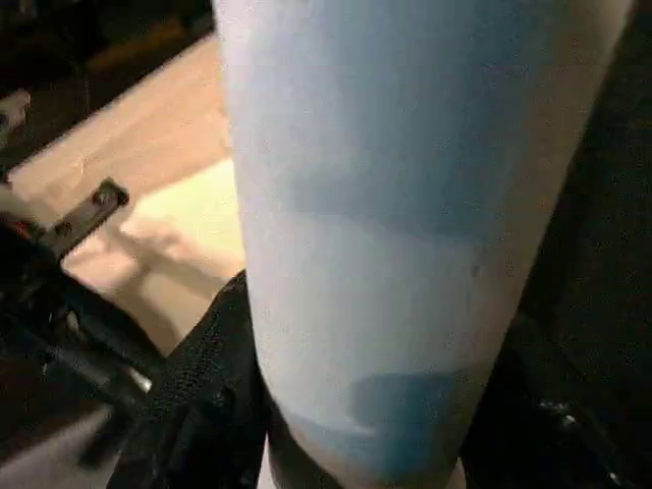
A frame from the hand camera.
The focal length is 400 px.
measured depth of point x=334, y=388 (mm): 62
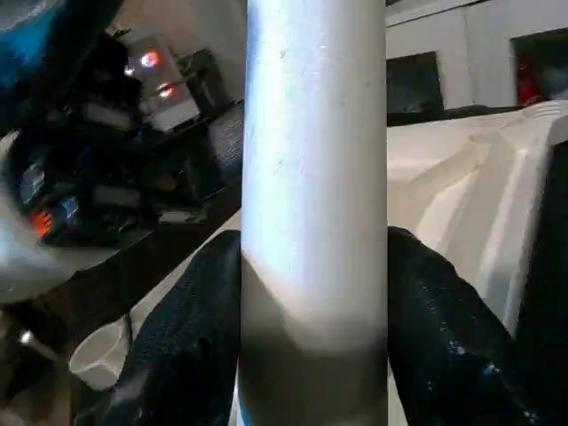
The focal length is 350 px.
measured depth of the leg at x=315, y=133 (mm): 82
